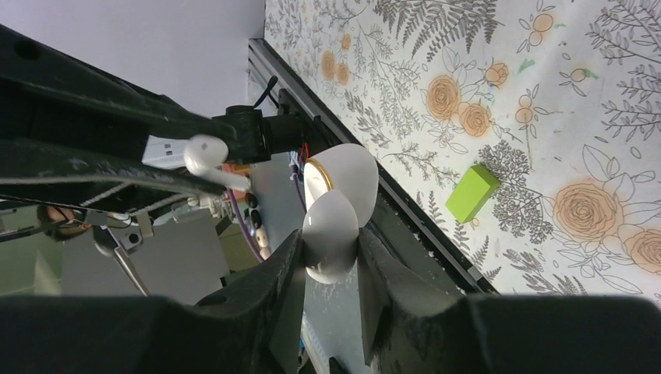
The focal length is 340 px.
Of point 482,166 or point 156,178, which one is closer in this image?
point 156,178

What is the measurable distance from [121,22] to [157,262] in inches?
83.73

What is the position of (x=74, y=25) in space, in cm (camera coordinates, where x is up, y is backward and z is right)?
(29.2, -58.8, -45.7)

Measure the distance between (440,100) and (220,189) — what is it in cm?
23.9

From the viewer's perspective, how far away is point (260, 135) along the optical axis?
515mm

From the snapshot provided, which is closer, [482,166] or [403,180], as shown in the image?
[482,166]

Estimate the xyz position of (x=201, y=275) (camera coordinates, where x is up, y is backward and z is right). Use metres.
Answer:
(-0.620, -2.461, -0.969)

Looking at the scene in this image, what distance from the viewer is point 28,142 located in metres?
0.127

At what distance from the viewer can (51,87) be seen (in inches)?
5.11

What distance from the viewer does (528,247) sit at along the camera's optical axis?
0.264 m

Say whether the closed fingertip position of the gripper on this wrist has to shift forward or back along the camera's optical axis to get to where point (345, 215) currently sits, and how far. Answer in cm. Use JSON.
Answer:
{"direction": "back", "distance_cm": 2.4}

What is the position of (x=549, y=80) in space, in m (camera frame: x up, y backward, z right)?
(0.075, -0.226, 0.146)

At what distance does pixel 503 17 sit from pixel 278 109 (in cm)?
44.6

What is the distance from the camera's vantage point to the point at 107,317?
0.033 meters

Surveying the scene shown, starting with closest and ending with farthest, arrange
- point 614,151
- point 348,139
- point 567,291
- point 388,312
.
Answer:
1. point 388,312
2. point 614,151
3. point 567,291
4. point 348,139

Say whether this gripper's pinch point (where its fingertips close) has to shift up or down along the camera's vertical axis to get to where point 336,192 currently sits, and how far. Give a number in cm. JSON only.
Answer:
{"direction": "up", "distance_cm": 1.8}

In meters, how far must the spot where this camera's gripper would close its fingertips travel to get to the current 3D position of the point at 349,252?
0.021

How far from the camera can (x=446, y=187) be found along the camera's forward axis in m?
0.326

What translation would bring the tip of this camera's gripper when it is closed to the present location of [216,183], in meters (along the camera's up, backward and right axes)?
(0.021, 0.009, -0.048)

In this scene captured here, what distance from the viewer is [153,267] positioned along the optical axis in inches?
92.45

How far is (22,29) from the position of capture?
1.839 feet

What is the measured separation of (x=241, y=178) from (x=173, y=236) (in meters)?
2.692

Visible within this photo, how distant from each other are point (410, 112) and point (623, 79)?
7.11 inches

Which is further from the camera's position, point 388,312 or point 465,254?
point 465,254

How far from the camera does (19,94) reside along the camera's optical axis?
14.5cm

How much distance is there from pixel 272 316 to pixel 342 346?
0.617 m

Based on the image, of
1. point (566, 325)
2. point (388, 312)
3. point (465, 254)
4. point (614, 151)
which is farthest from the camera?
point (465, 254)
